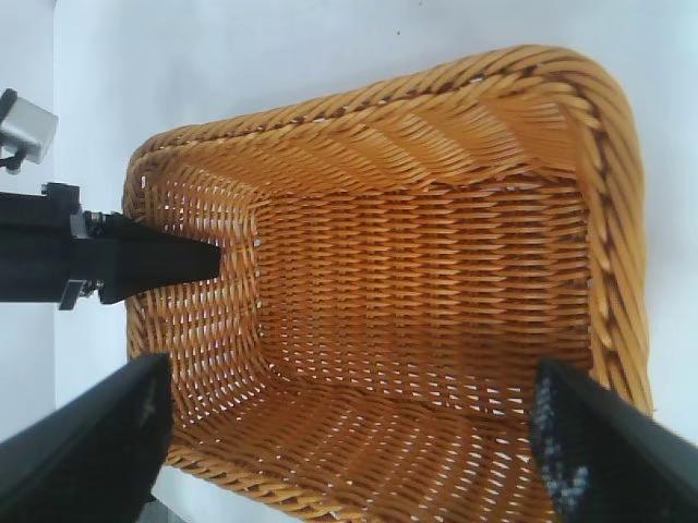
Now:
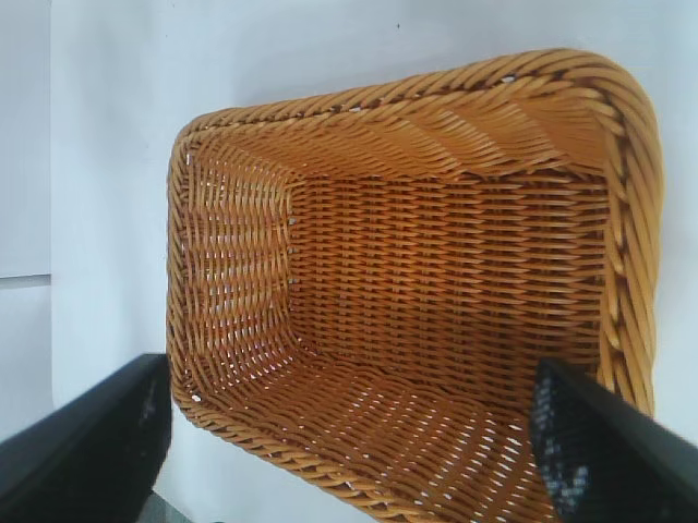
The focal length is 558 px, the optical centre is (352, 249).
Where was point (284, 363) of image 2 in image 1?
[255, 391]
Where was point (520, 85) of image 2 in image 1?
[489, 85]
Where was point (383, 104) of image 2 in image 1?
[348, 112]
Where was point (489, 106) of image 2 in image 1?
[457, 109]
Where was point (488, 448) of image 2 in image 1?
[476, 464]
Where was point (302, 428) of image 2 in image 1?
[279, 458]
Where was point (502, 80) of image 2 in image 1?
[470, 81]
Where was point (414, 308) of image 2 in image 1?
[391, 325]
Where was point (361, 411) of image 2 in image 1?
[341, 435]
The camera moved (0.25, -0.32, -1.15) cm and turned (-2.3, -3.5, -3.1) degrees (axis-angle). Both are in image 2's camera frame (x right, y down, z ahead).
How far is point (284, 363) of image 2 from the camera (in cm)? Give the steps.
Same point in image 1: (255, 391)
Lens distortion: small
Corrected for the turn = (255, 391) rotated by (2.3, 3.5, 3.1) degrees = (284, 362)
Disparity in y = 362 - 363 = -1 px, too small to triangulate
Depth by eye ~ 38.6 cm
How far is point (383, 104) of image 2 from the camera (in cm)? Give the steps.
Same point in image 1: (348, 112)
Lens distortion: small
Corrected for the turn = (348, 112) rotated by (2.3, 3.5, 3.1) degrees = (390, 89)
Disparity in y = 89 - 104 = -15 px
Pixels from centre = 89 - 249 = -160 px
Depth = (focal length * move down - pixels from centre * move ahead) / disparity = (558 * (-0.32) - (-160) * (-1.15)) / (-15) = (-178.56 - 184) / (-15) = -362.56 / (-15) = 24.2 cm
